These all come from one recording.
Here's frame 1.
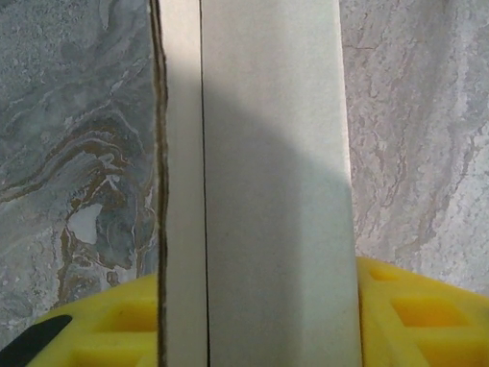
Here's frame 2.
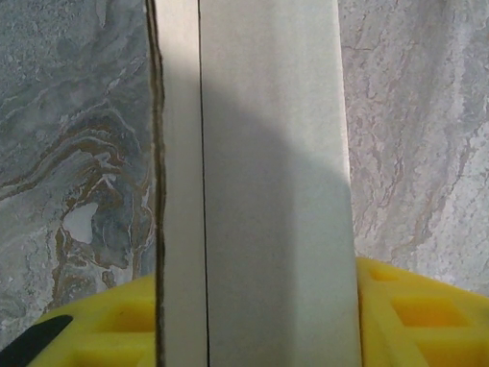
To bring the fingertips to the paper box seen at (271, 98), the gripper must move 0 centimeters to the left, 5 centimeters up and 0 centimeters back.
